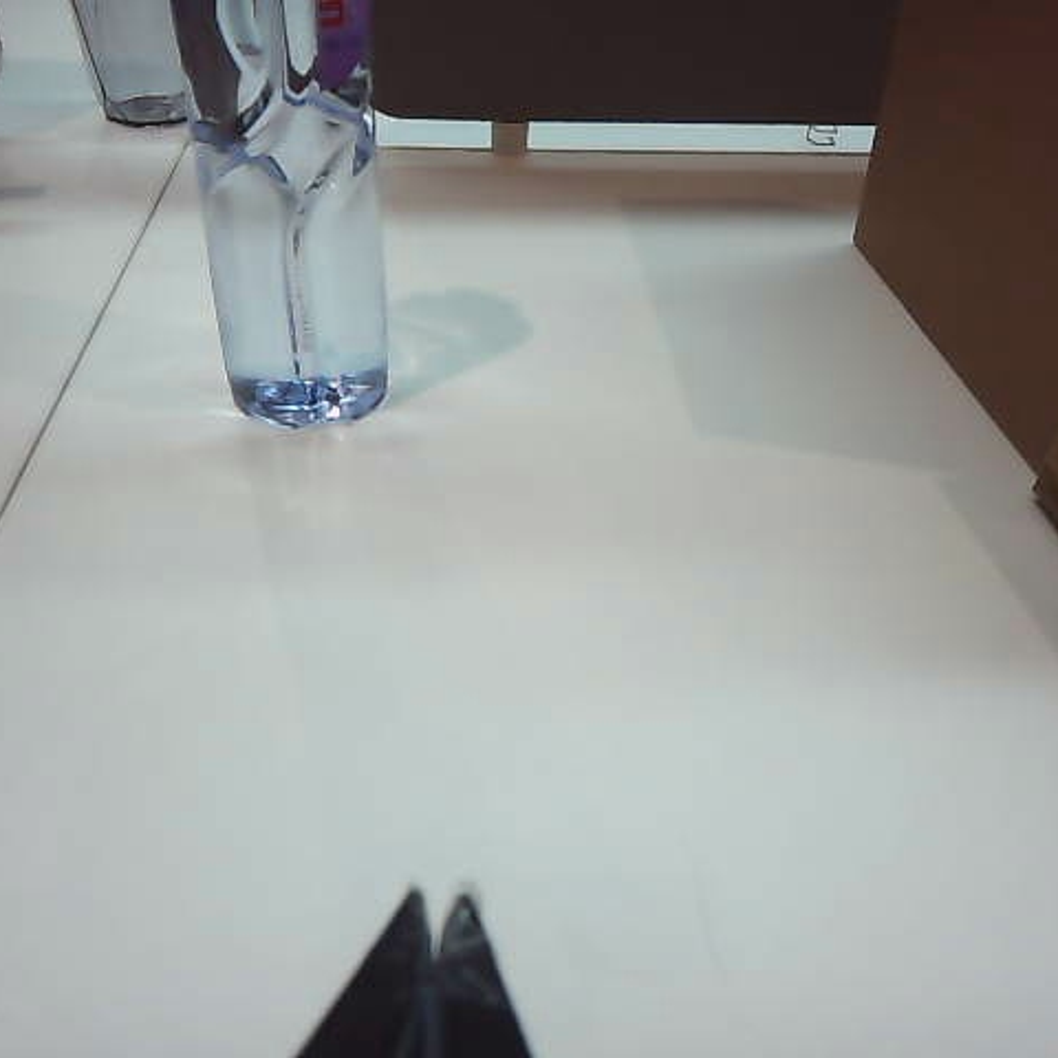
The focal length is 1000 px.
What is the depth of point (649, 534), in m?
0.340
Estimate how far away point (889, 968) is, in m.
0.221
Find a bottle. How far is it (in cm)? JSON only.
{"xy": [278, 67], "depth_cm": 30.9}
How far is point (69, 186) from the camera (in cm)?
56.7
